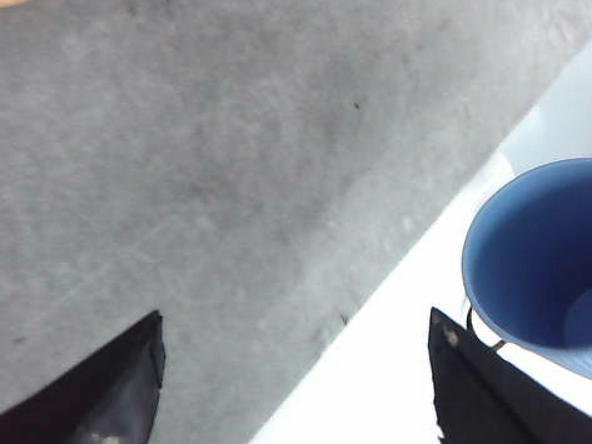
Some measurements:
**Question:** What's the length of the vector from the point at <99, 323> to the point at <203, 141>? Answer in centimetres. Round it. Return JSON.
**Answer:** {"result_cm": 12}

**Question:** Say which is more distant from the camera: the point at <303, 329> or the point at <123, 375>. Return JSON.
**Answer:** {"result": "point at <303, 329>"}

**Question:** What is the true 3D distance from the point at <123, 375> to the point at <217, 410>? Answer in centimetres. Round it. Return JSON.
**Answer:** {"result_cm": 27}

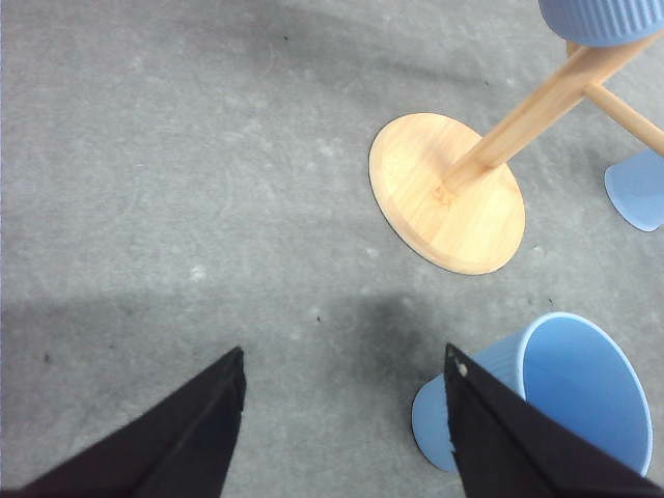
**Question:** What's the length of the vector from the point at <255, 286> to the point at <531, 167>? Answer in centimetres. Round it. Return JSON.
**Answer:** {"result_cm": 32}

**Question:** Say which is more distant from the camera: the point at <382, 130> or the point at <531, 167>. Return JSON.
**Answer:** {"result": "point at <531, 167>"}

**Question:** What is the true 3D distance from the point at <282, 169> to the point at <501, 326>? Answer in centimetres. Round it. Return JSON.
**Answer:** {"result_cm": 21}

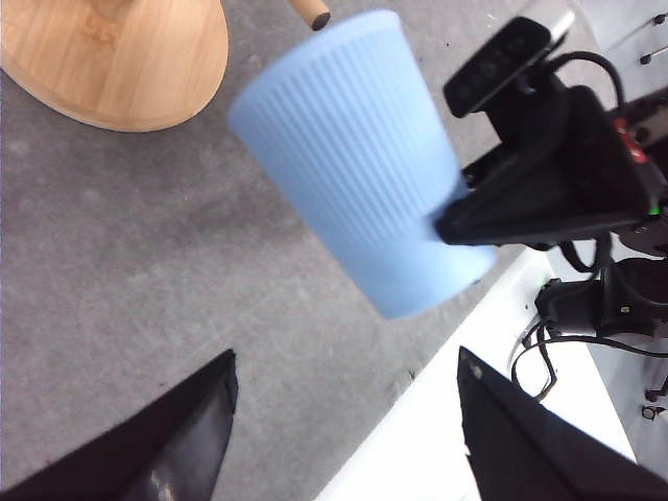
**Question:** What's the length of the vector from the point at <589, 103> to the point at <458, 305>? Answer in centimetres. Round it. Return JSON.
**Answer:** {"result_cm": 31}

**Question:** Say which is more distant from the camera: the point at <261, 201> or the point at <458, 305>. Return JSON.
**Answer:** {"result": "point at <458, 305>"}

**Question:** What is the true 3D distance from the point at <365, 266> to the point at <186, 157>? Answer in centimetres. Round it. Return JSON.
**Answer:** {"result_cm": 18}

